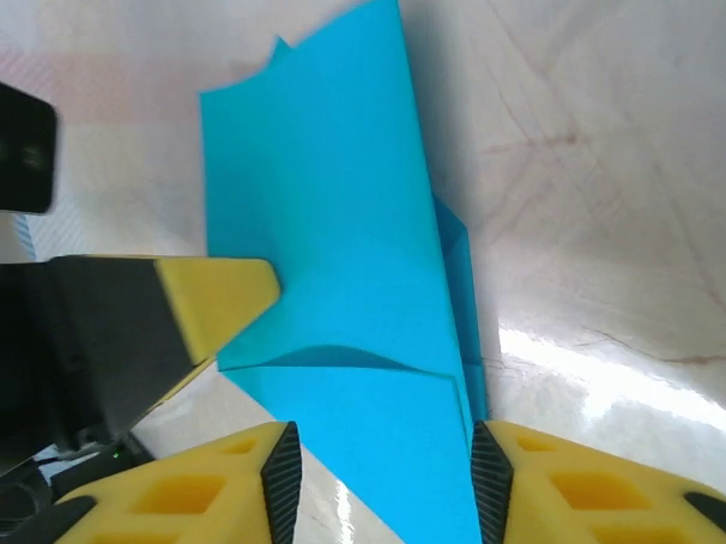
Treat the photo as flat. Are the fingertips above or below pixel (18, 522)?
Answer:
Above
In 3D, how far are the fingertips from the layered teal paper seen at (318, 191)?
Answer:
About 8.9 centimetres
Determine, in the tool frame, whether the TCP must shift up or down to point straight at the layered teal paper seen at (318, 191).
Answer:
Up
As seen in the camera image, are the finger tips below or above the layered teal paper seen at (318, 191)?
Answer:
Below
